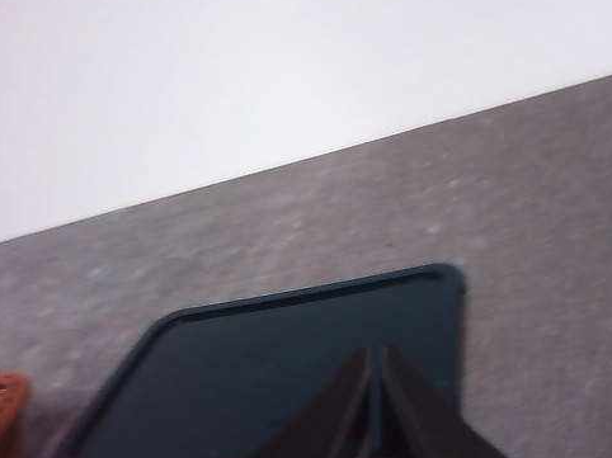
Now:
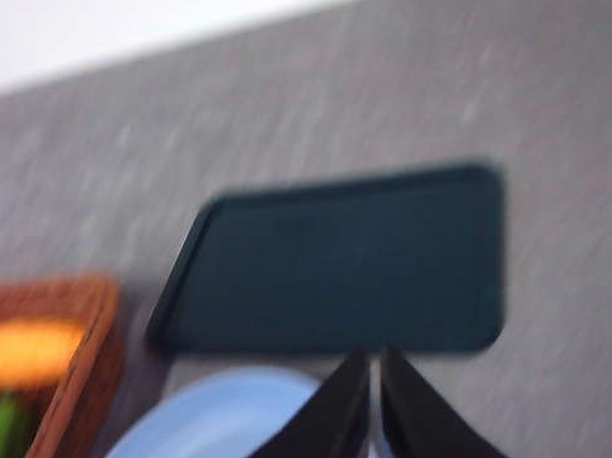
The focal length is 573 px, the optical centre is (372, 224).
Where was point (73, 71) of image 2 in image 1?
[66, 225]
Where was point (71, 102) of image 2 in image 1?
[56, 248]
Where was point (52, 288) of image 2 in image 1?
out of view
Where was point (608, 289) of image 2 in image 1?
[574, 377]
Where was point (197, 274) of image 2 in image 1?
[130, 389]
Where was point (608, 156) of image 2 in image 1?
[569, 256]
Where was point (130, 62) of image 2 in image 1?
[121, 215]
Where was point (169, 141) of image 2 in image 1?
[138, 273]
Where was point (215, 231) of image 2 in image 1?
[160, 346]
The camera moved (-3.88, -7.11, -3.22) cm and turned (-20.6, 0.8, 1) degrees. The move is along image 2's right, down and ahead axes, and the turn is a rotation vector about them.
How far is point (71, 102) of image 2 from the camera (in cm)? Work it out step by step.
Same point in image 1: (56, 248)
Lens distortion: small
Without the rotation = (56, 248) rotated by (20.6, -0.8, -1) degrees = (28, 41)
Disparity in y = 41 − 102 = -61 px
Pixels from centre = 41 − 224 = -183 px
Depth = (focal length × move down − pixels from centre × move ahead) ÷ disparity = (573 × (-7.11) − (-183) × (-3.22)) ÷ (-61) = (-4074.03 − 589.26) ÷ (-61) = -4663.29 ÷ (-61) = 76.4 cm
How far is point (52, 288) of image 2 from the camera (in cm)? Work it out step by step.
Same point in image 1: out of view, so can't triangulate
Estimated depth ≈ 42.1 cm
